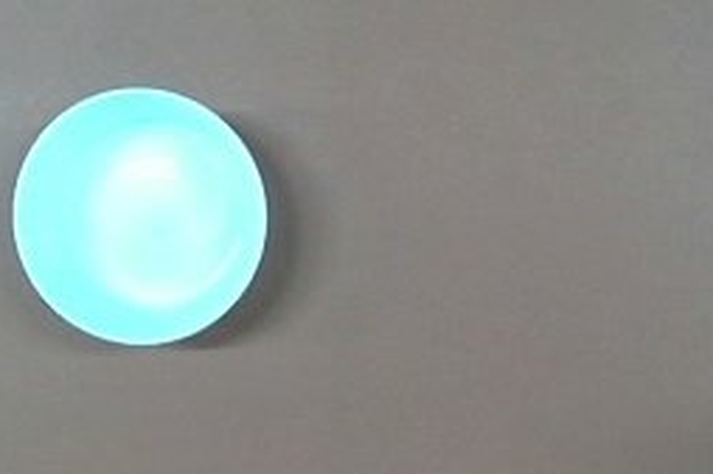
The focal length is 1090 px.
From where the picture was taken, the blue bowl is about 54.0 centimetres away.
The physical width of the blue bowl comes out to 11.8 centimetres.
